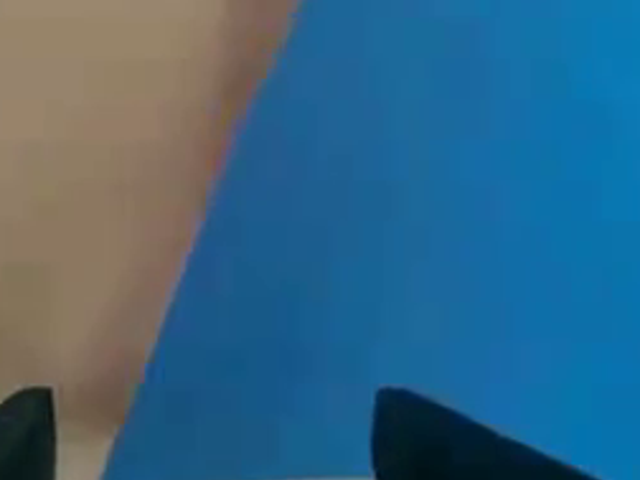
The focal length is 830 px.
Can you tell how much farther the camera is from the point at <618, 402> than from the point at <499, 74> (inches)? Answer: roughly 2.6 inches
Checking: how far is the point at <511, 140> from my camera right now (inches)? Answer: roughly 5.8 inches
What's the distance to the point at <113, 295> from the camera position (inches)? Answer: roughly 4.6 inches
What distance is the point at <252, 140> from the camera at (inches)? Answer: roughly 4.7 inches
